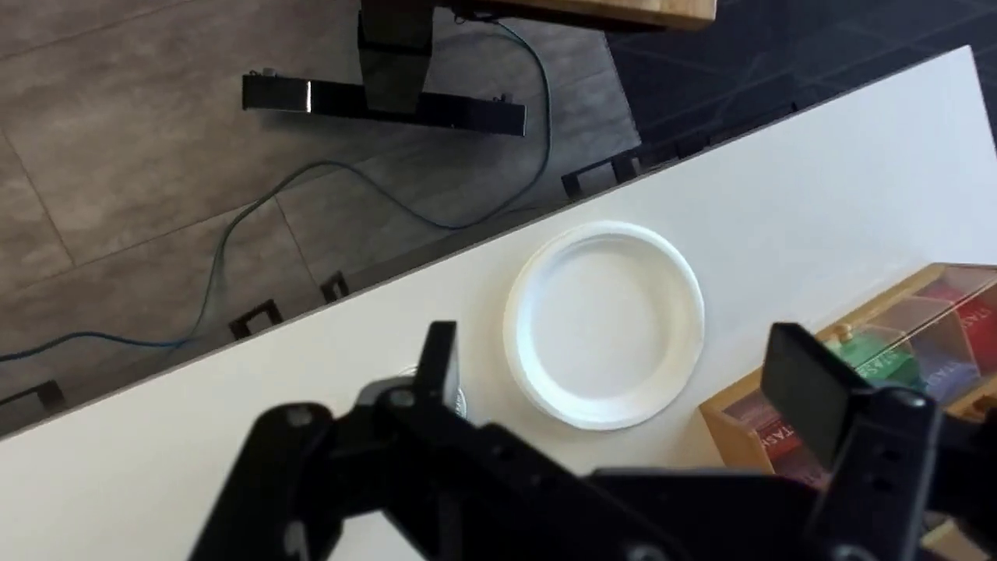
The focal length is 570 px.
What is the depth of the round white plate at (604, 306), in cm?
60.0
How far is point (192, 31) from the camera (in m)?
1.339
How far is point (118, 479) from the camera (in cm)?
54.8
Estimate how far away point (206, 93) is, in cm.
135.9
